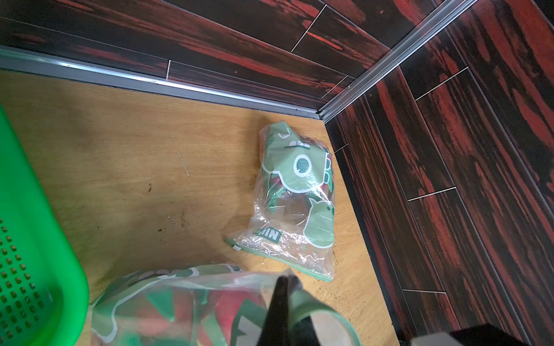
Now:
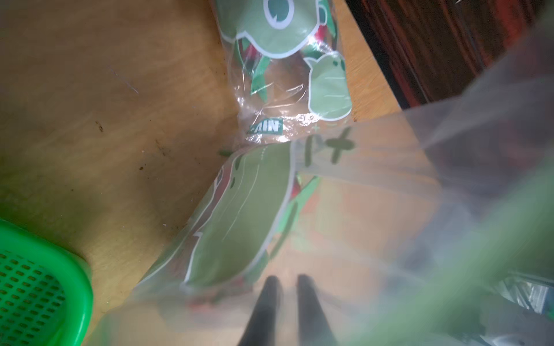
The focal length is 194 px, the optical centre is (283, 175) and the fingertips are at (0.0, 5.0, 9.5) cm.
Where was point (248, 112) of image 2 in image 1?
[258, 218]
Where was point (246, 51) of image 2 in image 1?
[273, 180]
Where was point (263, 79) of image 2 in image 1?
[279, 201]
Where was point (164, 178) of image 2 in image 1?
[172, 245]
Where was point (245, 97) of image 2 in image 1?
[261, 207]
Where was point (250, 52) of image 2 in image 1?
[277, 182]
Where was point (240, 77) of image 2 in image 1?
[264, 194]
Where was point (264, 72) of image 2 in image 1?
[281, 197]
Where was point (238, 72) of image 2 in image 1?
[264, 190]
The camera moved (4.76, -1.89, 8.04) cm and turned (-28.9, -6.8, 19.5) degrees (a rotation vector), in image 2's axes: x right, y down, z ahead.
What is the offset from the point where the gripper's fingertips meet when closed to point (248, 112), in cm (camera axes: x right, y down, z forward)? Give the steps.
In image 1: (258, 218)
Lens distortion: small
With the camera's turn undone = (258, 218) rotated by (28.9, 6.8, -19.5) degrees = (280, 122)
Disparity in x = 280 − 248 = 32 px
Pixels from centre = 280 − 283 = -3 px
Depth = (focal length × move right − pixels from centre × move ahead) / disparity = (194 × 4.76 − (-3) × 8.04) / 32 = (923.44 − (-24.12)) / 32 = 947.56 / 32 = 29.6 cm
Right of the camera ≈ -5.3 cm
Down from the camera ≈ -9.0 cm
Offset = (right, down, depth) − fingertips = (-5.3, -9.0, 29.6) − (0.0, 5.0, 9.5) = (-5.3, -14.0, 20.1) cm
Between the fingers? no
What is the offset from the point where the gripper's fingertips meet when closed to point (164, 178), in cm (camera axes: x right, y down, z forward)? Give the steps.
In image 1: (172, 245)
Lens distortion: small
With the camera's turn undone = (172, 245) rotated by (28.9, 6.8, -19.5) degrees = (218, 170)
Disparity in x = 218 − 164 = 54 px
Pixels from centre = 218 − 283 = -65 px
Depth = (focal length × move right − pixels from centre × move ahead) / disparity = (194 × 4.76 − (-65) × 8.04) / 54 = (923.44 − (-522.6)) / 54 = 1446.04 / 54 = 26.8 cm
Right of the camera = (x − centre x) × depth / focal length = (164 − 283) × 26.8 / 194 = -16.4 cm
Down from the camera = (y − centre y) × depth / focal length = (178 − 175) × 26.8 / 194 = 0.4 cm
Offset = (right, down, depth) − fingertips = (-16.4, 0.4, 26.8) − (0.0, 5.0, 9.5) = (-16.4, -4.6, 17.3) cm
Between the fingers? no
